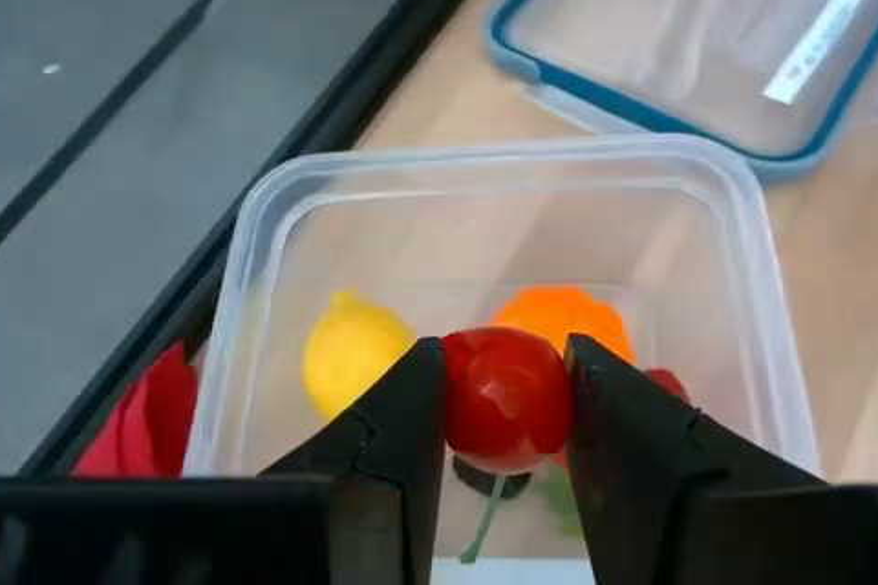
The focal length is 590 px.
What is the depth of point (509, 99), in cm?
28.9
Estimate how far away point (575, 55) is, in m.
0.290
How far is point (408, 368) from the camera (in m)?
0.089
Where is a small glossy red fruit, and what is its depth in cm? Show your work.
Pixel: (509, 393)
Edges: (505, 328), (511, 473)
Size in the image = √((511 − 505)² + (473 − 328)²) = 145 px
Physical size ≈ 2.2 cm
Distance = focal length × physical size / size in the image = 590 × 2.2 / 145 = 9.0 cm
